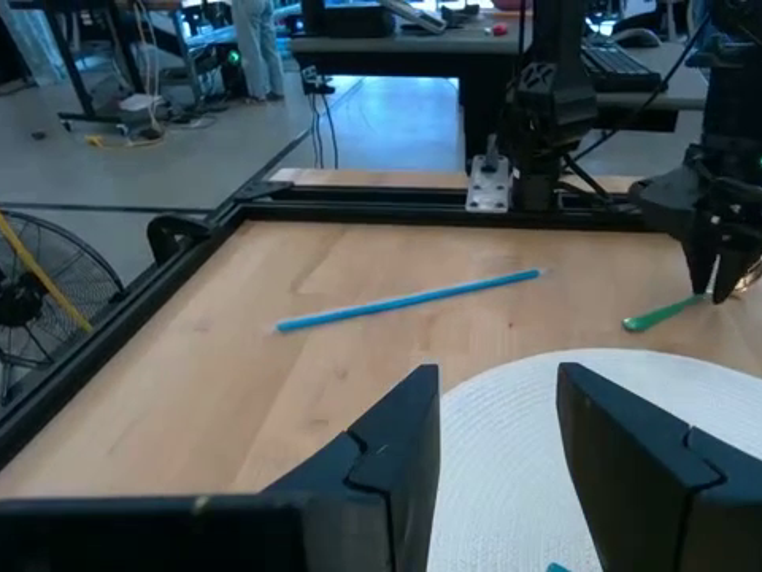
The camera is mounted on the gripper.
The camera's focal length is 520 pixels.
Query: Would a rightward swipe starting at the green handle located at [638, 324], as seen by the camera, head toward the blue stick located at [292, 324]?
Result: no
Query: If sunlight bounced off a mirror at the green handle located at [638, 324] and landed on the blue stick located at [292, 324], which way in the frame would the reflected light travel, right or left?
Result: left
